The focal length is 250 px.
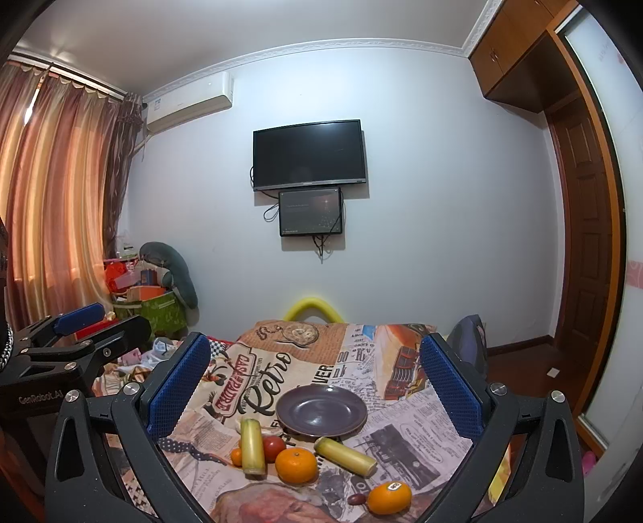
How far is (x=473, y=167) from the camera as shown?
4.500 feet

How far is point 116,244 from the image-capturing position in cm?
163.3

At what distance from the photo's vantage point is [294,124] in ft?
4.729

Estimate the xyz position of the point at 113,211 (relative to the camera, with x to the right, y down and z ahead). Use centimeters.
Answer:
(-170.6, -46.8, 156.7)

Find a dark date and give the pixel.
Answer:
(357,499)

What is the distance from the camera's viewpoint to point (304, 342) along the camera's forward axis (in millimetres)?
810

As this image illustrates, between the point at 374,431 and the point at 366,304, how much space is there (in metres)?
1.206

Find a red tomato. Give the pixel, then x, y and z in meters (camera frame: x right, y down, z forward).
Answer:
(274, 449), at (-0.067, 0.309, 0.336)

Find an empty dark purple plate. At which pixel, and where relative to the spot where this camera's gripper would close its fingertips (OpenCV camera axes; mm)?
(322, 411), offset (16, 279, 348)

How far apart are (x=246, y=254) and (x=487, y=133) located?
1989 mm

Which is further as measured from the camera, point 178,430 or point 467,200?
point 467,200

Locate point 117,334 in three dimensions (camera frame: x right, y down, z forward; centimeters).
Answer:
(-11.0, 3.8, 10.4)

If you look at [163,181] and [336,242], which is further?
[163,181]

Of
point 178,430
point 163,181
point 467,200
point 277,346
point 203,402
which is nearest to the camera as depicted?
point 178,430

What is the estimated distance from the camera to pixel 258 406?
0.497m

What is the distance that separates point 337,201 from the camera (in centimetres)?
146.3

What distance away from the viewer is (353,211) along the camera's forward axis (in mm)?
1529

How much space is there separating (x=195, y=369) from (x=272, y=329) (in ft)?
2.566

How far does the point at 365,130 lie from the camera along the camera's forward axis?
1.453m

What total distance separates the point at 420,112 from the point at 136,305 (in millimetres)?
2334
